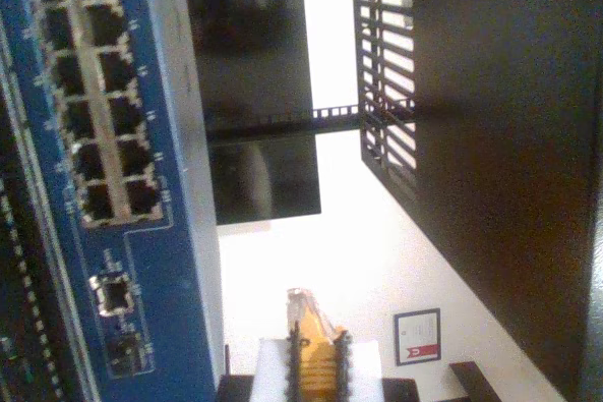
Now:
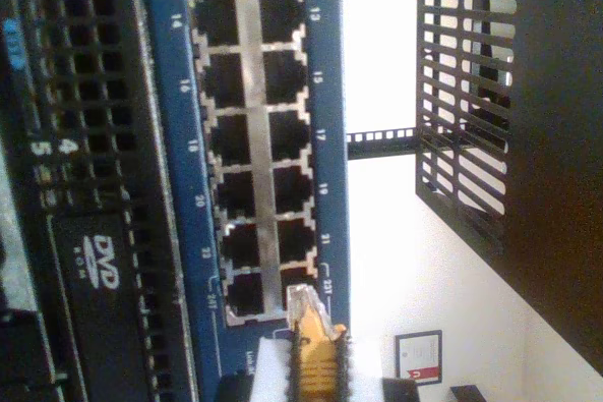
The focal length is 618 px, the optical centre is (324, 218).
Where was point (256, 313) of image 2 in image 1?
[107, 220]
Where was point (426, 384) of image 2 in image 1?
[425, 361]
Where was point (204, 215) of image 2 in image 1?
[52, 137]
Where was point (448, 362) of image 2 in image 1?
[447, 339]
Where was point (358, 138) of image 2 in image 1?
[324, 114]
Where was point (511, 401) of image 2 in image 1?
[510, 377]
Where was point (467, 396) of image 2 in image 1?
[466, 373]
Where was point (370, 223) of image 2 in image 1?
[366, 204]
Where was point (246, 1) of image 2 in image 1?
out of view
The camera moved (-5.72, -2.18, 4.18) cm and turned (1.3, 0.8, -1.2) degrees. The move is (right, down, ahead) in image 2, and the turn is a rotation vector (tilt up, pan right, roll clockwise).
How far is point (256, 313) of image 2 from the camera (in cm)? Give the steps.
In image 1: (107, 220)
Lens distortion: small
Corrected for the turn = (107, 220) rotated by (-1.3, -0.8, 1.2) degrees = (97, 229)
Shift in x = 97 − 256 = -159 px
Pixels from centre = 97 − 324 = -227 px
Depth = (focal length × move right − pixels from centre × move ahead) ÷ shift = (618 × (-5.72) − (-227) × 4.18) ÷ (-159) = (-3534.96 − (-948.86)) ÷ (-159) = -2586.1 ÷ (-159) = 16.3 cm
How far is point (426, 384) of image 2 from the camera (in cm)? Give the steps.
In image 1: (425, 361)
Lens distortion: small
Corrected for the turn = (425, 361) rotated by (-1.3, -0.8, 1.2) degrees = (414, 378)
Shift in x = 414 − 426 = -12 px
Pixels from centre = 414 − 324 = 90 px
Depth = (focal length × move right − pixels from centre × move ahead) ÷ shift = (618 × (-5.72) − 90 × 4.18) ÷ (-12) = (-3534.96 − 376.2) ÷ (-12) = -3911.16 ÷ (-12) = 325.9 cm
